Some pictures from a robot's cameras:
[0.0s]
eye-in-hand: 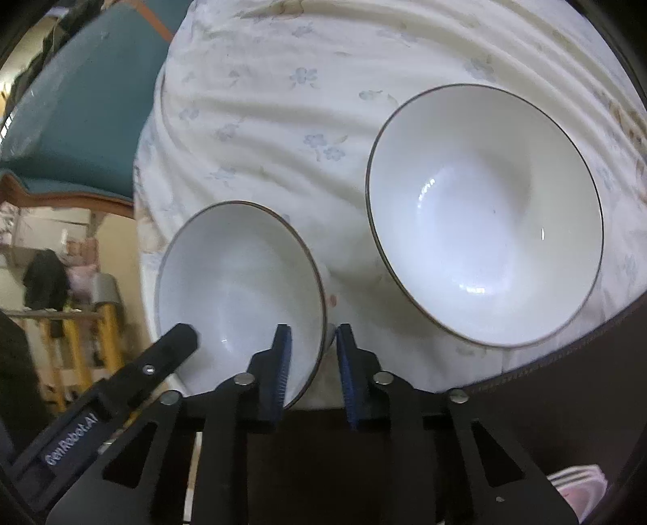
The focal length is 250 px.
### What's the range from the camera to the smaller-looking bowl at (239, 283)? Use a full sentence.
The camera is separated from the smaller-looking bowl at (239, 283) by 6.0 inches.

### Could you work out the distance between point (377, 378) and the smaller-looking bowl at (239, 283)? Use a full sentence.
The real-world distance between point (377, 378) and the smaller-looking bowl at (239, 283) is approximately 4.1 inches.

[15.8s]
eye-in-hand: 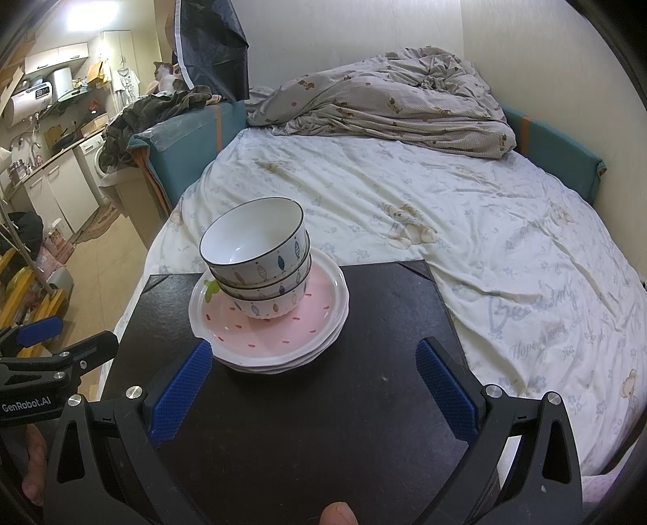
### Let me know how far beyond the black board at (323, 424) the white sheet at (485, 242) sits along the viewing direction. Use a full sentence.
Compared with the black board at (323, 424), the white sheet at (485, 242) is farther from the lens by 6.1 inches.

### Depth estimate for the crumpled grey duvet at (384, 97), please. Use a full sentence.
From where the picture was taken, the crumpled grey duvet at (384, 97) is about 31.9 inches away.

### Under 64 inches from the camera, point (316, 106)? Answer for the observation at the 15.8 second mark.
yes

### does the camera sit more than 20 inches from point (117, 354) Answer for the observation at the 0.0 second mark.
yes

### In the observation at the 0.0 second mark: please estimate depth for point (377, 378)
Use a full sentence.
Point (377, 378) appears at a camera distance of 3.0 inches.

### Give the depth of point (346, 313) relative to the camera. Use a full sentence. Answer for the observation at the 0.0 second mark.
The distance from the camera to point (346, 313) is 5.5 inches.

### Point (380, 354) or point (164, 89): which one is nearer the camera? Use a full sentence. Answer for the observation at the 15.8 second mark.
When point (380, 354) and point (164, 89) are compared by distance to the camera, the closer is point (380, 354).

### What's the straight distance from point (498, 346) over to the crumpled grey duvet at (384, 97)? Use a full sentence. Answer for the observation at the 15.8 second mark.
Between point (498, 346) and the crumpled grey duvet at (384, 97), the distance is 38.9 inches.

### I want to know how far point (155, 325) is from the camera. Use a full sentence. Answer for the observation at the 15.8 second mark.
The camera's distance to point (155, 325) comes out to 12.3 inches.

